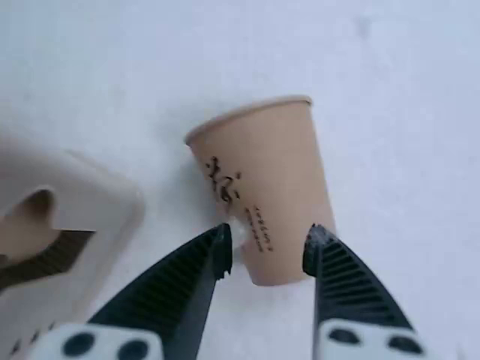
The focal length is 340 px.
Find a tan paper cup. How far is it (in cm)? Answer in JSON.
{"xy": [256, 153], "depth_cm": 15.7}
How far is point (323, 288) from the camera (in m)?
0.09
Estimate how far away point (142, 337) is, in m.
0.08
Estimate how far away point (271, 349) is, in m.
0.21
